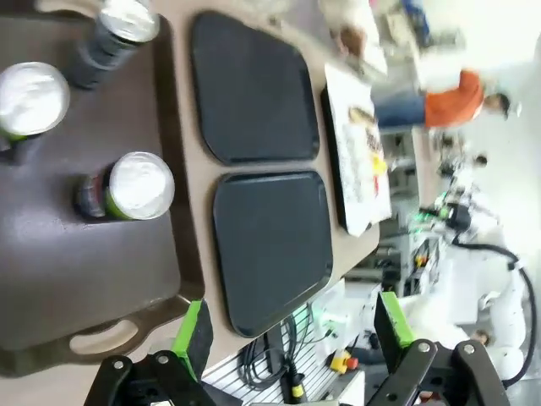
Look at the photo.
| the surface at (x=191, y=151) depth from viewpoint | 41.1 centimeters |
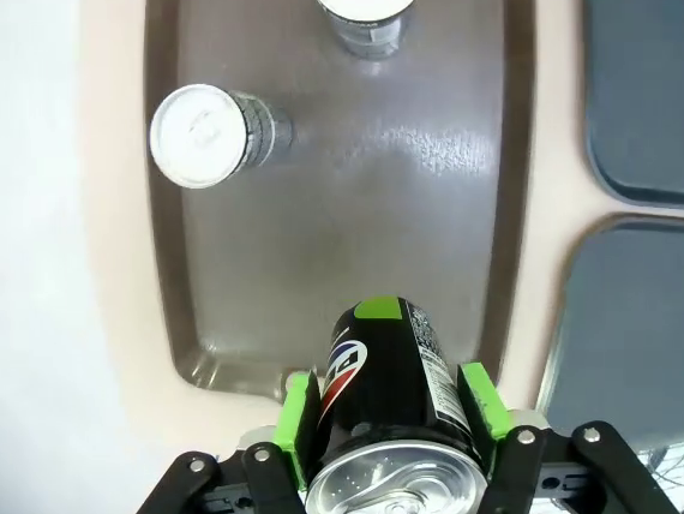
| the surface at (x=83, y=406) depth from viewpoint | 44.7 centimeters |
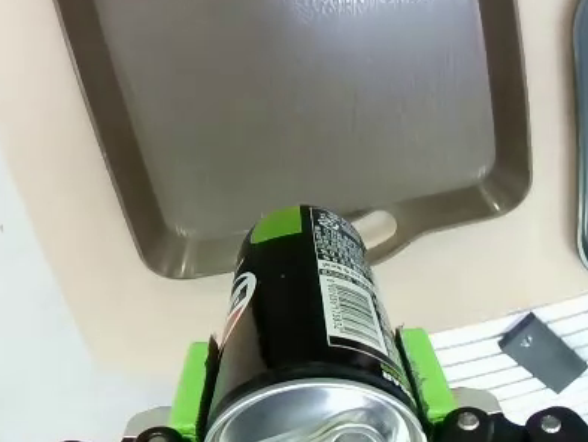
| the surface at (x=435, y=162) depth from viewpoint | 38.0 centimeters |
